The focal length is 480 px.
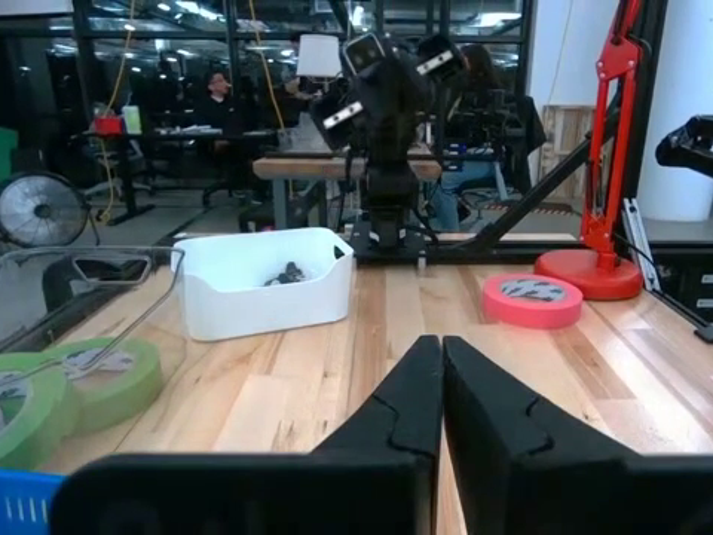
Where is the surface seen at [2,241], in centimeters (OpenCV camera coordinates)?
(-243.0, -17.8, 351.3)

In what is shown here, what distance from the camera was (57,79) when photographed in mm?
4535

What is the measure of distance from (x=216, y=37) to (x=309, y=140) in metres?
2.508

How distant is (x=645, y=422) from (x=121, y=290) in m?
0.642

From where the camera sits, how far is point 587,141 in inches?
26.63

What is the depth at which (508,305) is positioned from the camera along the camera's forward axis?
1.805 feet

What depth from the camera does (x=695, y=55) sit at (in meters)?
3.652

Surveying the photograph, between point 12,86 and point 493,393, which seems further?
point 12,86

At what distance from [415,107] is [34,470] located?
1.556 feet

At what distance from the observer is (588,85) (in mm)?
4337

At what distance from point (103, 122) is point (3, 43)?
1.430 meters

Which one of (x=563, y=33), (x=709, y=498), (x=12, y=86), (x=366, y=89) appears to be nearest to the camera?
(x=709, y=498)

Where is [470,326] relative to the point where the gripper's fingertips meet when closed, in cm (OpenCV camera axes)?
(11.2, 4.8, 43.9)

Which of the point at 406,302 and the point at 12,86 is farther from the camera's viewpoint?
the point at 12,86

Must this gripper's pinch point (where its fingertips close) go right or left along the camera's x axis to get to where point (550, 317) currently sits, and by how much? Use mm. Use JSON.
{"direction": "right", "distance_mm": 203}

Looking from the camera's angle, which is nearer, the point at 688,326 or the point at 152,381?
the point at 152,381

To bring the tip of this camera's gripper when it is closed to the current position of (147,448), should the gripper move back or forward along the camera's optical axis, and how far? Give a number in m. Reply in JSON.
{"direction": "forward", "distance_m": 0.267}

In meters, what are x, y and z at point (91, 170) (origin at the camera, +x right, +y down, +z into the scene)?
(-2.353, -0.868, 4.498)

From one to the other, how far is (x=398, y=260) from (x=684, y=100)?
4257mm

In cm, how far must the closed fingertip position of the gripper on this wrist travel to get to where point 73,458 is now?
36.4

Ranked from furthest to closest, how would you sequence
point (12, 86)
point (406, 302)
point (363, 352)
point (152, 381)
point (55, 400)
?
point (12, 86) > point (406, 302) > point (363, 352) > point (152, 381) > point (55, 400)

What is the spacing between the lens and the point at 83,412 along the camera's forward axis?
385mm

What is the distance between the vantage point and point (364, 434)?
63mm

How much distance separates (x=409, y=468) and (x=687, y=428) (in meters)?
0.436

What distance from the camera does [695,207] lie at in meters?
4.153

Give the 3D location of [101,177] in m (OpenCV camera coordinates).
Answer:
(-2.261, -0.802, 4.494)

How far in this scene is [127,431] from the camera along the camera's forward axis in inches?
15.54
